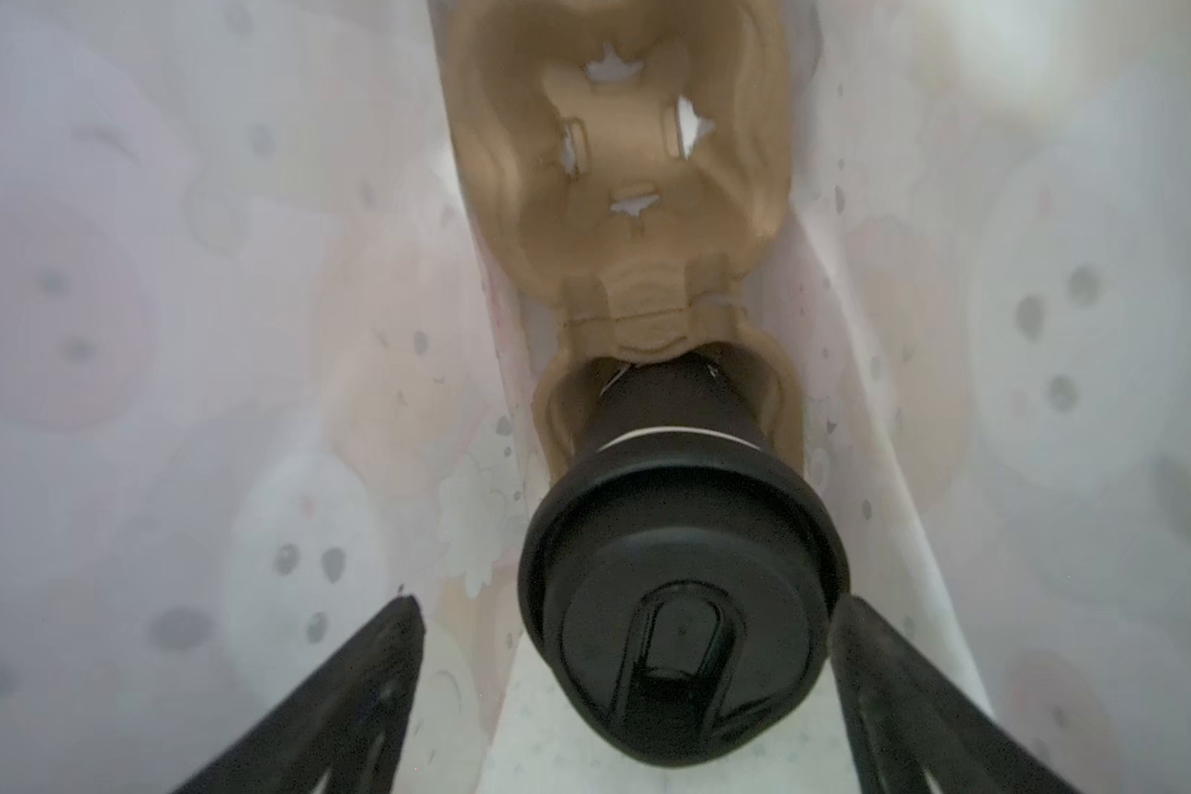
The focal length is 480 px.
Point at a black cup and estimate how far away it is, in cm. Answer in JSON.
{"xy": [686, 575], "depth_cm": 11.8}
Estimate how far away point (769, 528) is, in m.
0.116
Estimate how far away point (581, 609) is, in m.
0.123
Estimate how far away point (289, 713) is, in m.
0.068
